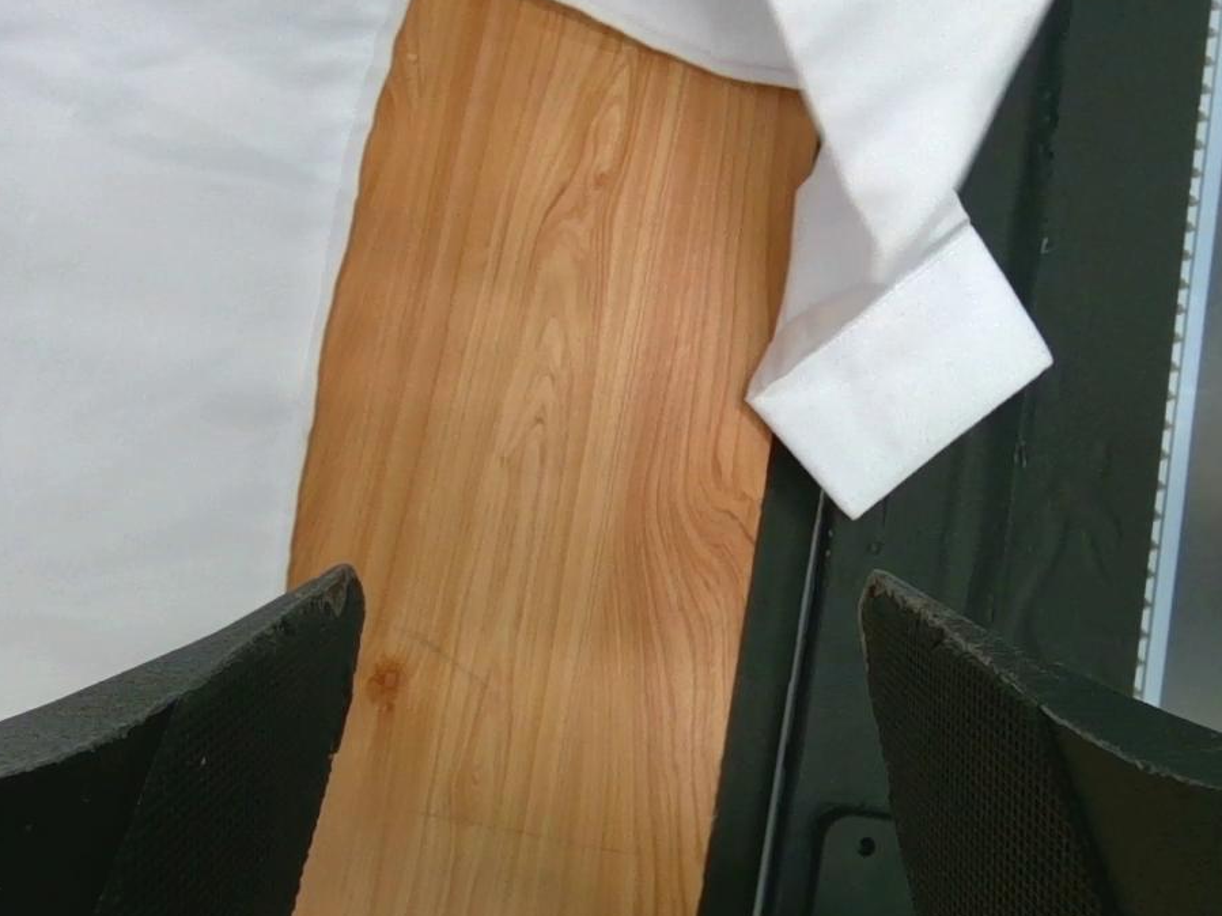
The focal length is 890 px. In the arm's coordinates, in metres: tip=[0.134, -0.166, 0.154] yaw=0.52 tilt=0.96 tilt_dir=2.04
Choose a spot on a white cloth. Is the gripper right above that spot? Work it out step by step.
White cloth: at (12, 494)
Spot straight below the gripper: (581, 578)
Gap right in the picture ≈ -0.184 m
Gap up in the picture ≈ 0.025 m
Picture right, in the arm's axes = (cos(yaw), sin(yaw)) = (cos(0.52), sin(0.52)) = (0.868, 0.497)
Picture up, in the arm's axes = (-sin(yaw), cos(yaw)) = (-0.497, 0.868)
Move = gap right × picture right + gap up × picture up = -0.184 × (0.868, 0.497) + 0.025 × (-0.497, 0.868) = (-0.172, -0.070) m
Goal = tip + move = (0.134, -0.166) + (-0.172, -0.070) = (-0.038, -0.236) m
Distance to move = √((-0.172)² + (-0.070)²) = 0.186 m
Lined up (within 0.02 m)? 0.186 ≥ 0.02, so no
